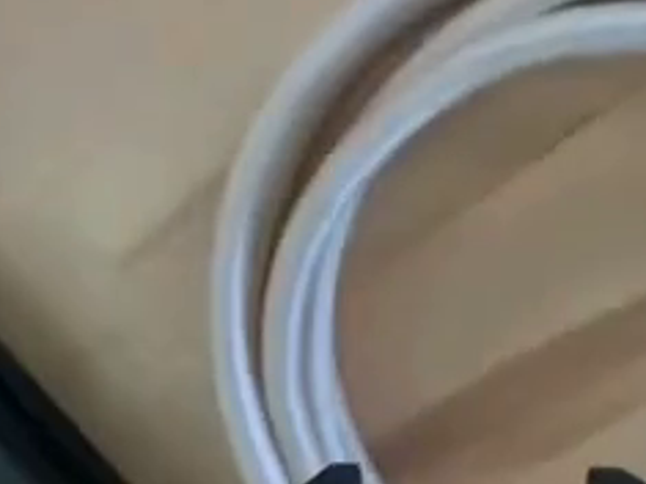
1. Using depth, how far is point column 636, row 59 from point column 559, row 334? [centimetres] Number only.
4.8
2. How much distance separates the camera from point column 64, row 427? [centimetres] Number only.
17.4
3. How far is point column 537, row 141 from where the picture was taken? [centimetres] Number only.
14.9
